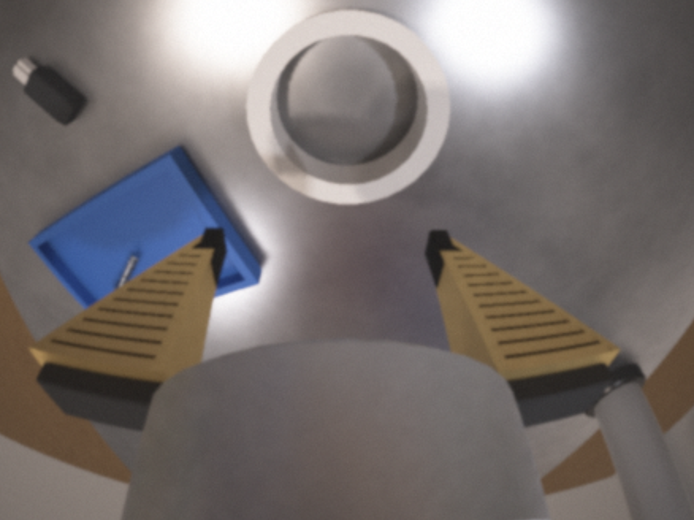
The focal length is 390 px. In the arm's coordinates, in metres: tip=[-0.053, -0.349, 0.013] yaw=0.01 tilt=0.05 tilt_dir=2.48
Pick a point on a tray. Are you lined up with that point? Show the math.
Tray: pixel (140, 230)
Where the gripper would land: (330, 130)
Offset right in the picture ≈ -0.128 m
Offset up in the picture ≈ -0.070 m
Picture right, in the arm's axes = (cos(yaw), sin(yaw)) = (cos(0.01), sin(0.01)) = (1.000, 0.010)
Picture up, in the arm's axes = (-sin(yaw), cos(yaw)) = (-0.010, 1.000)
Move = offset right * picture right + offset up * picture up = -0.128 * (1.000, 0.010) + (-0.070) * (-0.010, 1.000) = (-0.127, -0.071) m
Goal = tip + move = (-0.053, -0.349) + (-0.127, -0.071) = (-0.180, -0.420) m
Distance to move = sqrt((-0.127)^2 + (-0.071)^2) = 0.145 m
Lined up (within 0.02 m)? 0.145 >= 0.02, so no
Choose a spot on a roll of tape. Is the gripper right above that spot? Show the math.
Roll of tape: pixel (349, 176)
Where the gripper would land: (330, 130)
Offset right in the picture ≈ 0.011 m
Offset up in the picture ≈ -0.020 m
Picture right, in the arm's axes = (cos(yaw), sin(yaw)) = (cos(0.01), sin(0.01)) = (1.000, 0.010)
Picture up, in the arm's axes = (-sin(yaw), cos(yaw)) = (-0.010, 1.000)
Move = offset right * picture right + offset up * picture up = 0.011 * (1.000, 0.010) + (-0.020) * (-0.010, 1.000) = (0.011, -0.020) m
Goal = tip + move = (-0.053, -0.349) + (0.011, -0.020) = (-0.042, -0.369) m
Distance to move = sqrt(0.011^2 + (-0.020)^2) = 0.023 m
Lined up (within 0.02 m)? 0.023 >= 0.02, so no
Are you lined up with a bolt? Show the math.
Bolt: pixel (129, 270)
Where the gripper would land: (330, 130)
Offset right in the picture ≈ -0.141 m
Offset up in the picture ≈ -0.100 m
Picture right, in the arm's axes = (cos(yaw), sin(yaw)) = (cos(0.01), sin(0.01)) = (1.000, 0.010)
Picture up, in the arm's axes = (-sin(yaw), cos(yaw)) = (-0.010, 1.000)
Move = offset right * picture right + offset up * picture up = -0.141 * (1.000, 0.010) + (-0.100) * (-0.010, 1.000) = (-0.140, -0.101) m
Goal = tip + move = (-0.053, -0.349) + (-0.140, -0.101) = (-0.193, -0.450) m
Distance to move = sqrt((-0.140)^2 + (-0.101)^2) = 0.173 m
Lined up (within 0.02 m)? 0.173 >= 0.02, so no
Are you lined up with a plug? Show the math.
Plug: pixel (48, 92)
Where the gripper would land: (330, 130)
Offset right in the picture ≈ -0.167 m
Offset up in the picture ≈ 0.034 m
Picture right, in the arm's axes = (cos(yaw), sin(yaw)) = (cos(0.01), sin(0.01)) = (1.000, 0.010)
Picture up, in the arm's axes = (-sin(yaw), cos(yaw)) = (-0.010, 1.000)
Move = offset right * picture right + offset up * picture up = -0.167 * (1.000, 0.010) + 0.034 * (-0.010, 1.000) = (-0.167, 0.032) m
Goal = tip + move = (-0.053, -0.349) + (-0.167, 0.032) = (-0.220, -0.317) m
Distance to move = sqrt((-0.167)^2 + 0.032^2) = 0.170 m
Lined up (within 0.02 m)? 0.170 >= 0.02, so no
